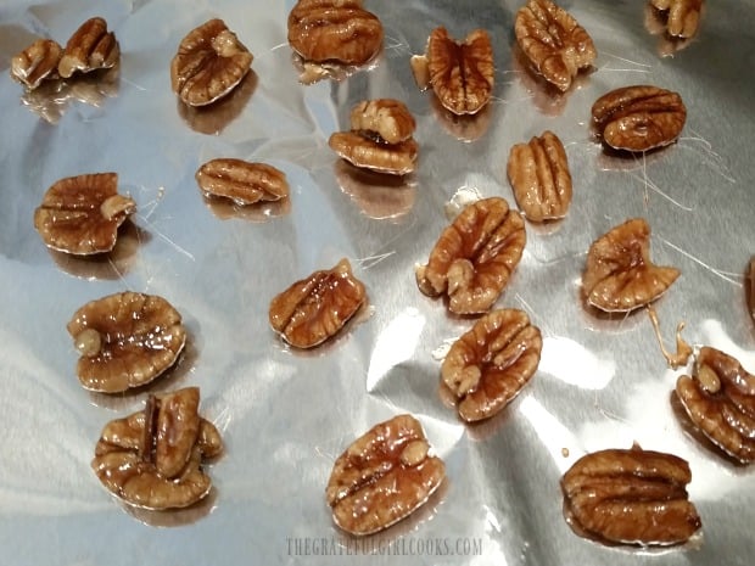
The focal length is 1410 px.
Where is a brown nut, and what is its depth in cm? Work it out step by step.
Pixel: (631, 497)
Endpoints: (561, 486), (695, 509)
Size in pixels = sqrt((695 - 561)^2 + (509 - 486)^2) = 136 px
Actual size ≈ 2.9 cm
Distance from the camera = focal length * actual size / size in pixels = 1410 * 2.9 / 136 = 30.1 cm
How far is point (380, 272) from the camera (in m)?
0.34
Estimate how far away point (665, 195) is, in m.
0.35
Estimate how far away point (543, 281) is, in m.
0.34
